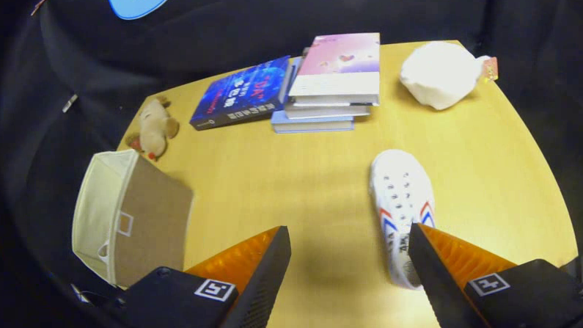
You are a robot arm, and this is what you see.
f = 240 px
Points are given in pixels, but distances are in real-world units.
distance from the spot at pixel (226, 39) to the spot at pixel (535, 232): 93.1 centimetres
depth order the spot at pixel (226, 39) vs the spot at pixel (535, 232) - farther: the spot at pixel (226, 39)
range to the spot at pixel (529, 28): 32.8 centimetres
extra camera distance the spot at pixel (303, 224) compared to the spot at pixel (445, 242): 25.5 centimetres
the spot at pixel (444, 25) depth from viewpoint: 53.4 centimetres
